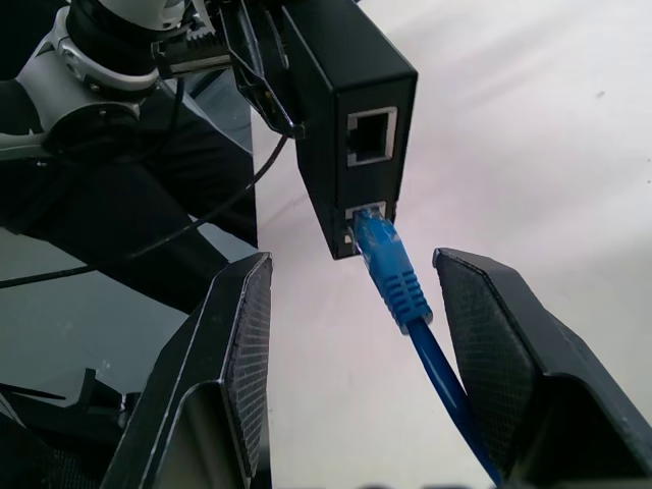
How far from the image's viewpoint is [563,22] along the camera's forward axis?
10.86 inches

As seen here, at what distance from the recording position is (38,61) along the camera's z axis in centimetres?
24.2

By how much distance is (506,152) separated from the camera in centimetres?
23.6

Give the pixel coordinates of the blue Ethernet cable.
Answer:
[398, 285]

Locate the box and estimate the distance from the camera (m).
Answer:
(351, 122), 0.086 m

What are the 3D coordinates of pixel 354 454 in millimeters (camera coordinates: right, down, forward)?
(15, 95, 180)

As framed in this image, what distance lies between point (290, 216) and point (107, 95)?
0.147 meters

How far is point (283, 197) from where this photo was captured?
332 mm

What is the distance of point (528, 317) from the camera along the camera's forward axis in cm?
6.5

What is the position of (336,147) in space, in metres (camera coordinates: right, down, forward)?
(0.004, -0.022, 0.090)

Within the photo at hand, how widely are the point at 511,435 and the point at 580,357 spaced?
0.017 meters

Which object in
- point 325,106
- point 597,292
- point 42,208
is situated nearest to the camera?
point 325,106

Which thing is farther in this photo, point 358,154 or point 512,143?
point 512,143

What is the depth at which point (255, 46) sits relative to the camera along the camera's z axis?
4.30 inches

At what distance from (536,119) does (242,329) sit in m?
0.240

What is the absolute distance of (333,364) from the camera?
8.42 inches

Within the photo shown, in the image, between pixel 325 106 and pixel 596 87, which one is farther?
pixel 596 87

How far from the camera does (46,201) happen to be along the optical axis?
1.650ft

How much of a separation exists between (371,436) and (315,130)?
0.142 meters
